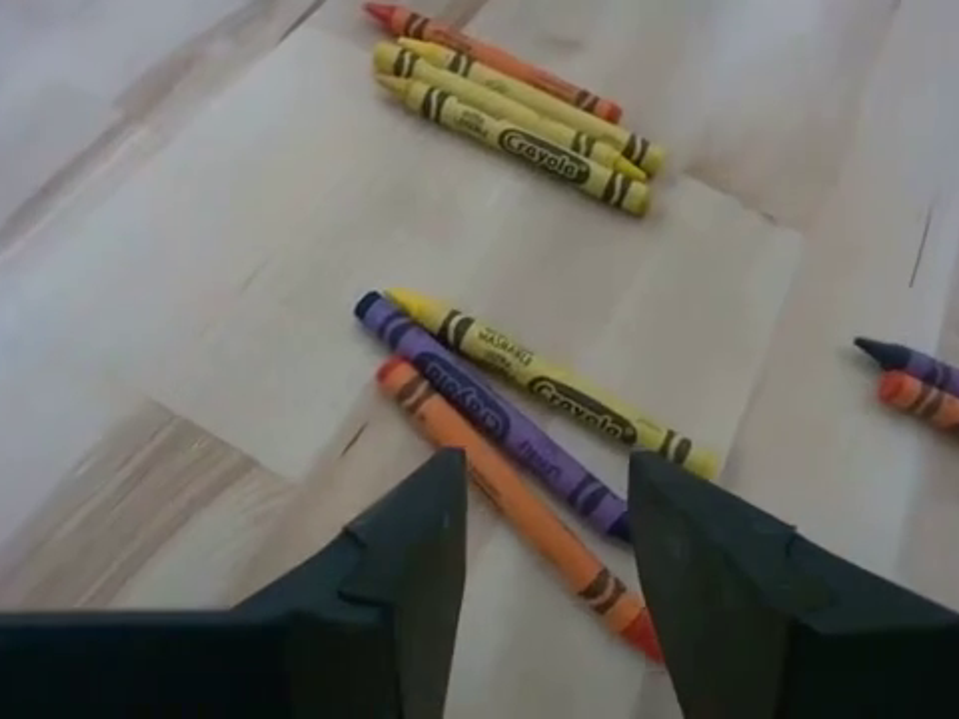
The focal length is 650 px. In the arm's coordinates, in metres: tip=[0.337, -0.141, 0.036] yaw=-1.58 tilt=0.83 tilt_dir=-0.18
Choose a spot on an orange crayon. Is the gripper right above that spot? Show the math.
Orange crayon: pixel (616, 602)
Where the gripper would land: (503, 529)
Gap right in the picture ≈ 0.023 m
Gap up in the picture ≈ -0.016 m
Picture right, in the arm's axes = (cos(yaw), sin(yaw)) = (cos(-1.58), sin(-1.58)) = (-0.009, -1.000)
Picture up, in the arm's axes = (-sin(yaw), cos(yaw)) = (1.000, -0.009)
Move = gap right * picture right + gap up * picture up = 0.023 * (-0.009, -1.000) + (-0.016) * (1.000, -0.009) = (-0.016, -0.023) m
Target = tip + move = (0.337, -0.141) + (-0.016, -0.023) = (0.321, -0.164) m
Length of the move = sqrt((-0.016)^2 + (-0.023)^2) = 0.028 m
Lined up (within 0.02 m)? 0.028 >= 0.02, so no
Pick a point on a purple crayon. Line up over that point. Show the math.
Purple crayon: pixel (496, 418)
Where the gripper would land: (503, 529)
Gap right in the picture ≈ -0.002 m
Gap up in the picture ≈ 0.025 m
Picture right, in the arm's axes = (cos(yaw), sin(yaw)) = (cos(-1.58), sin(-1.58)) = (-0.009, -1.000)
Picture up, in the arm's axes = (-sin(yaw), cos(yaw)) = (1.000, -0.009)
Move = gap right * picture right + gap up * picture up = -0.002 * (-0.009, -1.000) + 0.025 * (1.000, -0.009) = (0.025, 0.002) m
Target = tip + move = (0.337, -0.141) + (0.025, 0.002) = (0.362, -0.139) m
Length of the move = sqrt(0.025^2 + 0.002^2) = 0.025 m
Lined up to begin with (within 0.02 m)? 0.025 >= 0.02, so no
